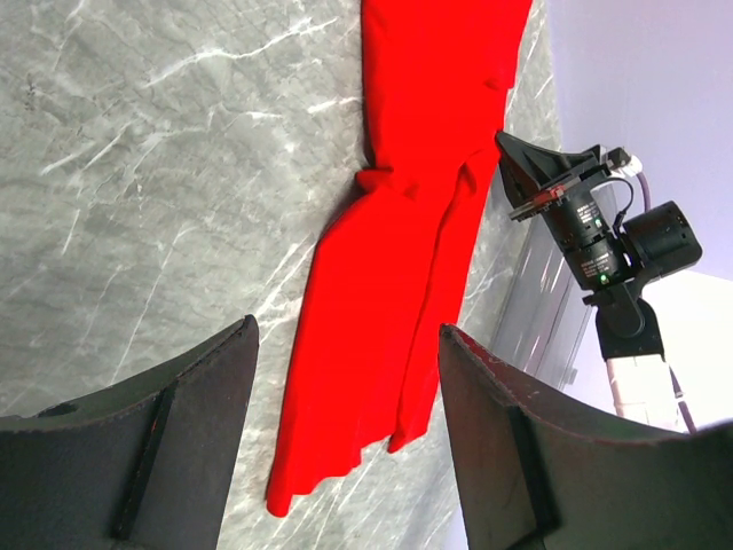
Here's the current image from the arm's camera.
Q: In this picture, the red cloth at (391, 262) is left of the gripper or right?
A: Right
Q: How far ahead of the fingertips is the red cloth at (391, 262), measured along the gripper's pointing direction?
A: 17.2 cm
